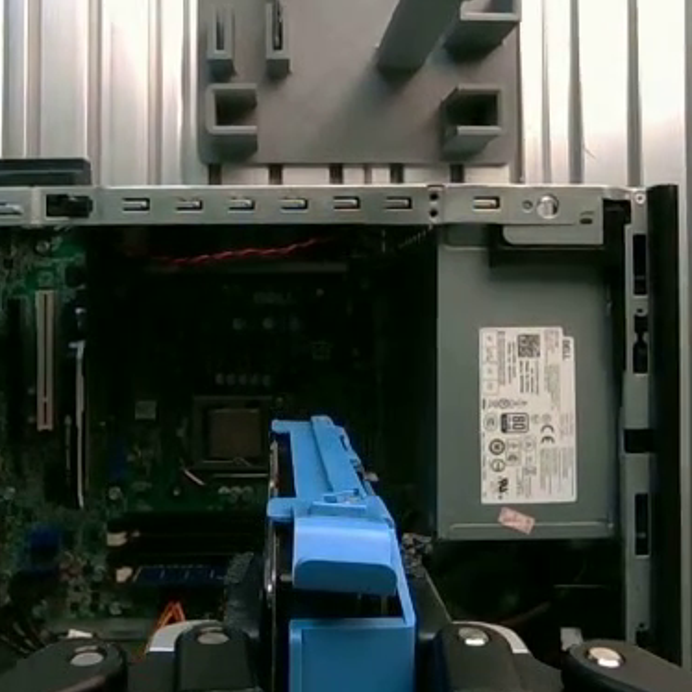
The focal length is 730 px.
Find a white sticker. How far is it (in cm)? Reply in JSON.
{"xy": [524, 398], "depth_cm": 32.2}
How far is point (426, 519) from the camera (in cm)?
34.0
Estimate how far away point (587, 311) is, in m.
0.322
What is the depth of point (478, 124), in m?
0.461
